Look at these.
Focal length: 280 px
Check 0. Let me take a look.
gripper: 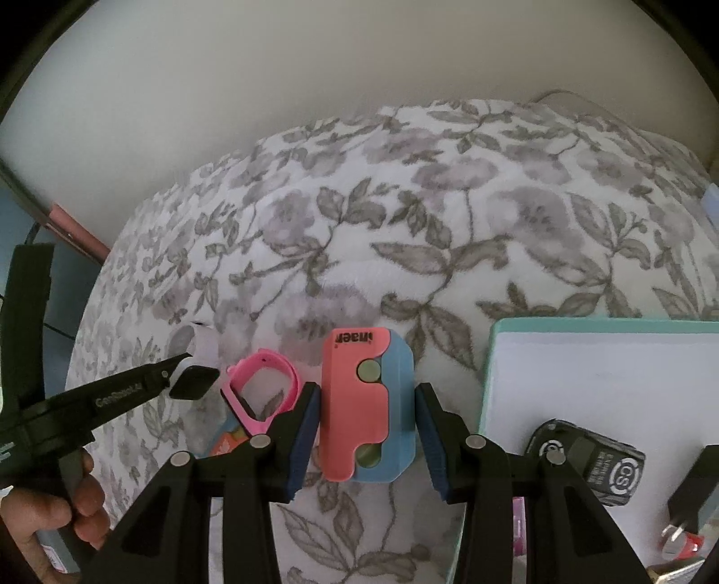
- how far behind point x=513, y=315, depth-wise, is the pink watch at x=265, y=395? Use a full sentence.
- From the camera, the pink watch at x=265, y=395 is more distant than point x=513, y=315 by 3.4 centimeters.
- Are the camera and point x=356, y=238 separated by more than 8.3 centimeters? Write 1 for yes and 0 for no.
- 1
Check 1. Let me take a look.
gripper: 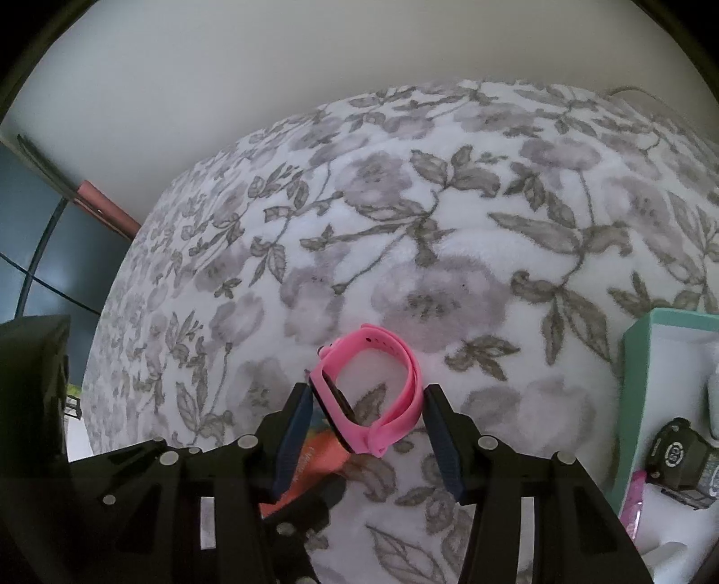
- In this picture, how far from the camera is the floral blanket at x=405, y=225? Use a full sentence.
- The floral blanket at x=405, y=225 has a depth from the camera of 17.1 centimeters.
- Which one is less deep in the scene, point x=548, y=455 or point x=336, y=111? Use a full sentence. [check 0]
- Between point x=548, y=455 and point x=336, y=111, the one closer to the camera is point x=548, y=455.
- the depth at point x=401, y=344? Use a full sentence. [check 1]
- Point x=401, y=344 lies at roughly 13.3 centimeters from the camera.
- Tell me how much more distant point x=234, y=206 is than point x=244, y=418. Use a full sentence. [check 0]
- The extra depth of point x=234, y=206 over point x=244, y=418 is 15.7 centimeters.
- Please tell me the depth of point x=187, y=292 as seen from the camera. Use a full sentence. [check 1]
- Point x=187, y=292 sits 26.3 centimeters from the camera.
